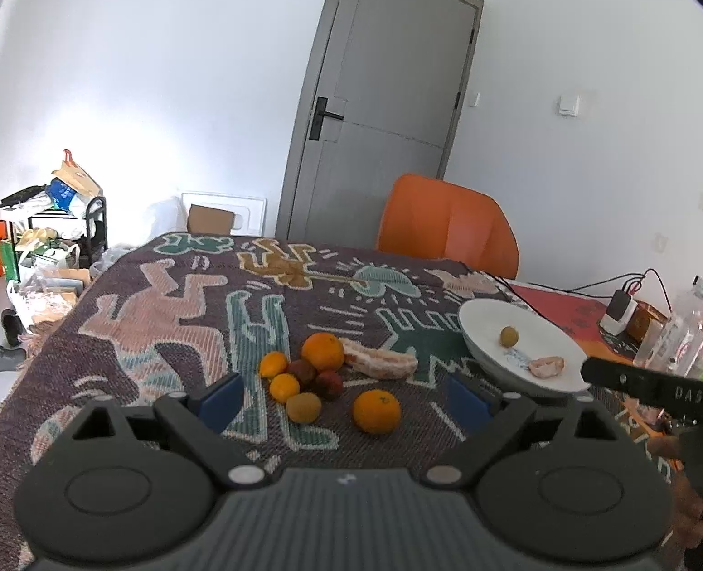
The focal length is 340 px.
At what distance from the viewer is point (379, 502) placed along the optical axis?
0.05 meters

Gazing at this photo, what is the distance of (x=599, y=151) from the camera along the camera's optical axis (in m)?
0.86

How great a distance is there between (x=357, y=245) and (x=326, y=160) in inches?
20.55

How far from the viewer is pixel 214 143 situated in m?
1.51

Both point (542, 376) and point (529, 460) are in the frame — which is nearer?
point (529, 460)

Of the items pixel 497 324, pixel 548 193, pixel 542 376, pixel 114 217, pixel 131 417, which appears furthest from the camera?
pixel 114 217

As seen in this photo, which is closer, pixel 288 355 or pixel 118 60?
pixel 288 355

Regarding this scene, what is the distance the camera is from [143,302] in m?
0.33

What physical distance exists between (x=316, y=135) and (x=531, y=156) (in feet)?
3.44

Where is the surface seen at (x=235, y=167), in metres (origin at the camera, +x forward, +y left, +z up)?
(1.594, 0.595, 0.614)

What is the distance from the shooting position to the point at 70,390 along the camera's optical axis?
194 millimetres

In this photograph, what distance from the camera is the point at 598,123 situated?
0.84 meters

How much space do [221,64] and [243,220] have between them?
0.86 m

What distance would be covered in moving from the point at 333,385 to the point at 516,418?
21.1cm

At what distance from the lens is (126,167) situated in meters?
1.43

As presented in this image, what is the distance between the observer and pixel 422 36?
1.46 metres

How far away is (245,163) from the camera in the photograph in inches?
62.89

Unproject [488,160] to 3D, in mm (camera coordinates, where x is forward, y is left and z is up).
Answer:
(1474, -670, 614)

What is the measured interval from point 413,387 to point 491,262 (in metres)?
0.76

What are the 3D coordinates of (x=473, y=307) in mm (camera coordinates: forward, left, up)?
(440, -168, -30)

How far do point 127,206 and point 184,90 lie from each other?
69.8 centimetres

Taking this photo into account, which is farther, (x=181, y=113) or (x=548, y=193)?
(x=181, y=113)

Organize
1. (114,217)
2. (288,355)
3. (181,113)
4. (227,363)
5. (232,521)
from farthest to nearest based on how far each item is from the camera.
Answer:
1. (114,217)
2. (181,113)
3. (288,355)
4. (227,363)
5. (232,521)
